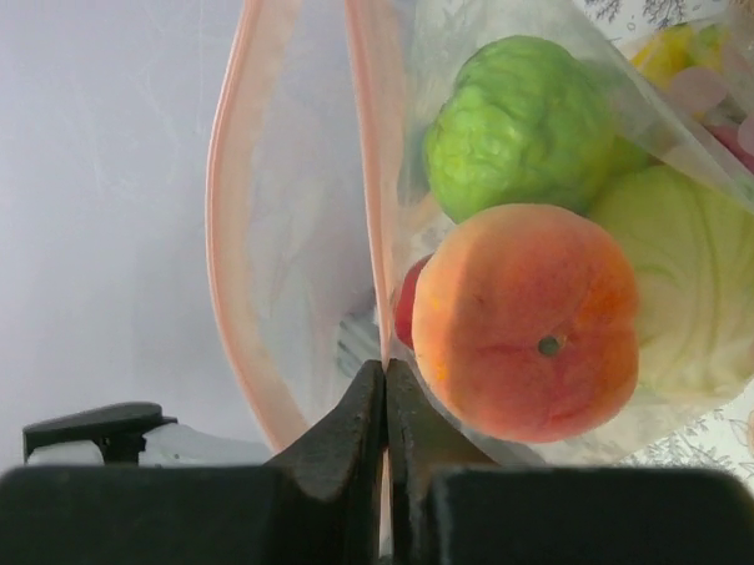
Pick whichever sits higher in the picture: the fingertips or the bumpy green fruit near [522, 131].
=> the bumpy green fruit near [522, 131]
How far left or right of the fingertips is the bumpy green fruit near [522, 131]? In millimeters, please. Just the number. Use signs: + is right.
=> 44
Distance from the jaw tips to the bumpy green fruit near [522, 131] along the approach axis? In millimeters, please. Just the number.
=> 75
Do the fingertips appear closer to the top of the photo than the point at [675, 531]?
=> yes
